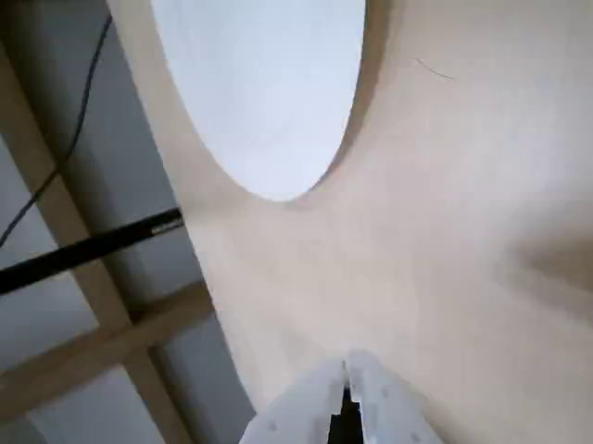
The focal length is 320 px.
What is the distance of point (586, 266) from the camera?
0.216ft

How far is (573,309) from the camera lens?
0.234 ft

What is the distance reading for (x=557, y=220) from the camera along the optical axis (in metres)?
0.067

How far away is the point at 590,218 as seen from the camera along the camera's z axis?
0.062m

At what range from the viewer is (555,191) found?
66 millimetres
